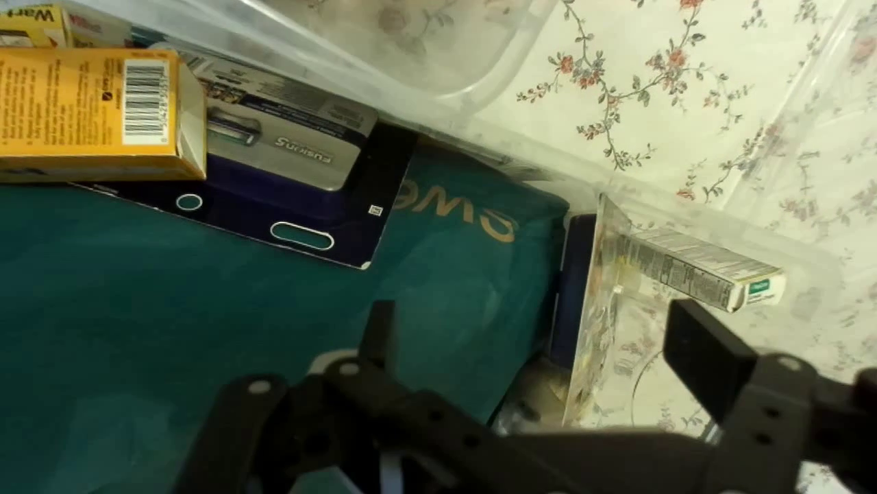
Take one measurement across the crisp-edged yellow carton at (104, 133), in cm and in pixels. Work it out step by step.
Physical size ≈ 6.0 cm
Endpoints: (104, 48), (104, 181)
Size in the image = 181 - 48 = 133 px
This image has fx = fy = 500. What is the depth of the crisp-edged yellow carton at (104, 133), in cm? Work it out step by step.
Distance from the camera = focal length · physical size / size in the image = 500 · 6.0 / 133 = 22.6 cm
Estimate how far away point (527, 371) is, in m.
0.32
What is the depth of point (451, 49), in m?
0.42
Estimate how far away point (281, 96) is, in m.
0.29
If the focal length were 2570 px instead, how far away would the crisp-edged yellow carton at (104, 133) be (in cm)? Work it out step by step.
Distance from the camera = focal length · physical size / size in the image = 2570 · 6.0 / 133 = 115.9 cm
